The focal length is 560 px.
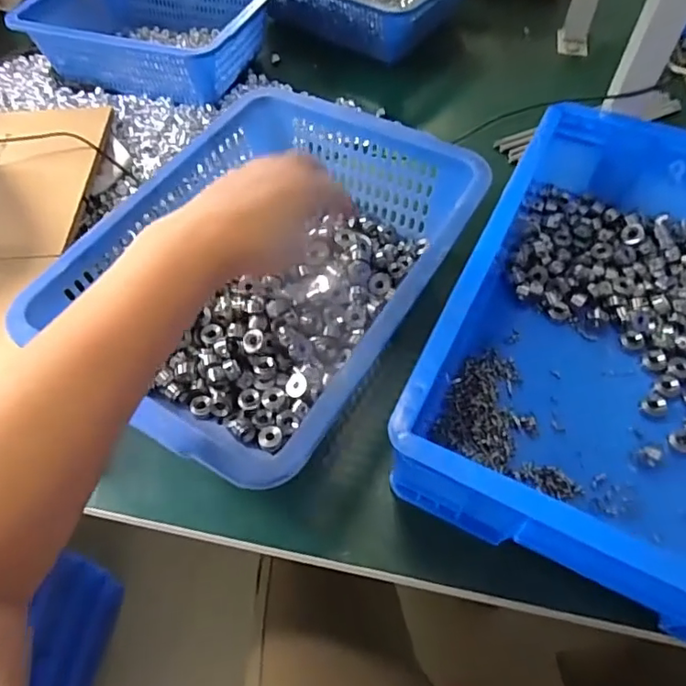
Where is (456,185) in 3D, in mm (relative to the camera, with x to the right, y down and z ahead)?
(104, -146, 511)

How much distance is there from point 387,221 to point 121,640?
3.451 feet

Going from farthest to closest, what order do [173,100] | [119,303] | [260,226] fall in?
[173,100]
[260,226]
[119,303]

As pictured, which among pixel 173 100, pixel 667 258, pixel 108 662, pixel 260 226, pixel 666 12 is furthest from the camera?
pixel 108 662

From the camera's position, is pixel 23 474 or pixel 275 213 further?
pixel 275 213

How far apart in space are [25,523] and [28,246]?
1.184ft

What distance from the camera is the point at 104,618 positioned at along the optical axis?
1.03 m

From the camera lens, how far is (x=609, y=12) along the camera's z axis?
0.77m

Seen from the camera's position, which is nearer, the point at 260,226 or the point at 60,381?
the point at 60,381

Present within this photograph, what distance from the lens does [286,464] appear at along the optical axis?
0.36 meters

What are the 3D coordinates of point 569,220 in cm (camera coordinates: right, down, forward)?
(23.0, -12.5, 56.7)

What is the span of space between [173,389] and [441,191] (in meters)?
0.31

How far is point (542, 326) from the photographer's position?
1.723 ft

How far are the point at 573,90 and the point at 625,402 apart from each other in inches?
23.58

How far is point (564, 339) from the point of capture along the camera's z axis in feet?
1.70

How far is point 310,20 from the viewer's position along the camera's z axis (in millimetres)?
788

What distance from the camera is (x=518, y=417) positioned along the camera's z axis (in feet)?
1.55

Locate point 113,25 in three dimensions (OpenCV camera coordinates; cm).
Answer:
(-35.1, -48.6, 81.3)

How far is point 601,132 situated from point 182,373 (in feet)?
1.53

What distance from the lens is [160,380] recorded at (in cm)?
48.1

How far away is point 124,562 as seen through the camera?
117.9cm

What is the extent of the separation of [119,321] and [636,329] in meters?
0.44

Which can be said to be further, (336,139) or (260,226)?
(336,139)
